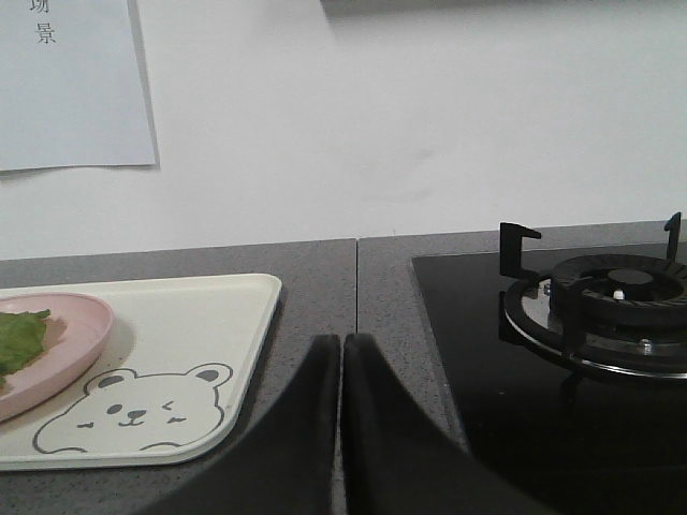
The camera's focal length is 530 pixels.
Where along the depth axis is point 281,229, counting from the camera?
685 mm
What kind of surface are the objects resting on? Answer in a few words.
A dark grey countertop
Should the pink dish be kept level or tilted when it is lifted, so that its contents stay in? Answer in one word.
Level
Work out how far point 238,207 is from the camera's viewpoint.
678 mm
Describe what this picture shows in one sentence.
A white tray with a cartoon bear face holds a pink dish with something green and leafy in it, on a dark grey counter beside a black stove, with a white wall behind.
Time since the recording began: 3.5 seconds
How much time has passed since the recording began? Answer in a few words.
3.5 seconds
